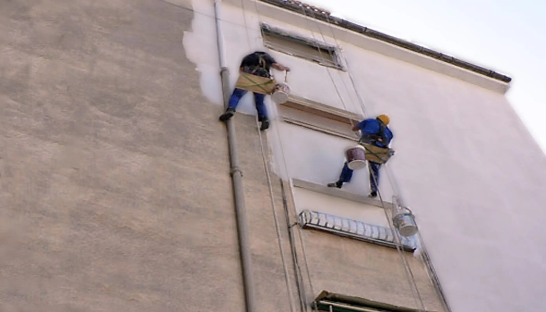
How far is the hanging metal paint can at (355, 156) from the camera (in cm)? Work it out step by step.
Opposite edges: (356, 145), (356, 169)
Real size ≈ 24.7 cm
Size in pixels = 169 - 145 = 24 px
Focal length ≈ 1220 px
Depth = focal length · real size / size in pixels = 1220 · 24.7 / 24 = 1255.6 cm
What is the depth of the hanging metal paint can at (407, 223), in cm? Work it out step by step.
Opposite edges: (404, 206), (404, 236)
Real size ≈ 29.0 cm
Size in pixels = 236 - 206 = 30 px
Depth = focal length · real size / size in pixels = 1220 · 29.0 / 30 = 1179.3 cm
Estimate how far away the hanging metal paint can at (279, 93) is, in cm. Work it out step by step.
Opposite edges: (280, 82), (280, 103)
Real size ≈ 22.2 cm
Size in pixels = 103 - 82 = 21 px
Depth = focal length · real size / size in pixels = 1220 · 22.2 / 21 = 1289.7 cm
